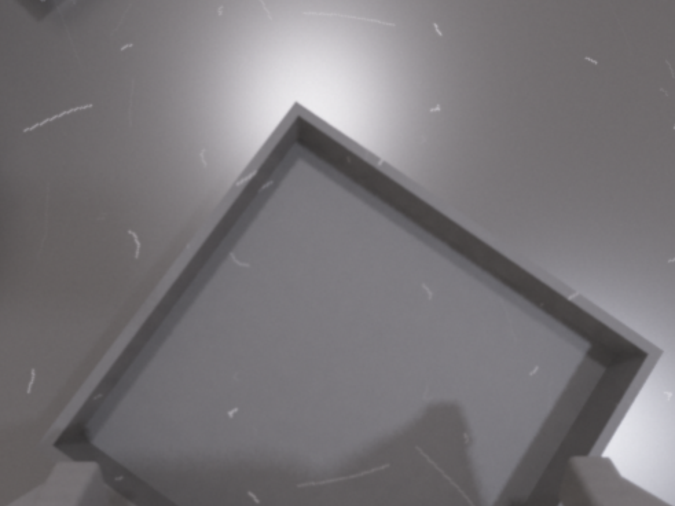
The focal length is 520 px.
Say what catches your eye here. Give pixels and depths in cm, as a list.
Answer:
- tray (352,391): 11.4 cm

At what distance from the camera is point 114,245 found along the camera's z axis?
12.0 cm

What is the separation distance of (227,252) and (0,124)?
0.206 feet

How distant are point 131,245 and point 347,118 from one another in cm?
6.0

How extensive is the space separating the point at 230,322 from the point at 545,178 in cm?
8.3

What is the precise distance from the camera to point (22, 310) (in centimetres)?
11.6

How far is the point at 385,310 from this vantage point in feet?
0.385

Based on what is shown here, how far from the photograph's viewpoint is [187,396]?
4.41 inches

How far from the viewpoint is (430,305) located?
0.118 meters

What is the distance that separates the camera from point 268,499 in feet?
0.358

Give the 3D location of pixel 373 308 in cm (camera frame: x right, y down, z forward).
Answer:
(0.8, 1.3, 11.7)

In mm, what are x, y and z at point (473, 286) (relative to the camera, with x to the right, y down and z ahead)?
(31, 8, 119)

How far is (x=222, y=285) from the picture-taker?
117 mm

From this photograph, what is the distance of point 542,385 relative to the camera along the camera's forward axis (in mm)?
116
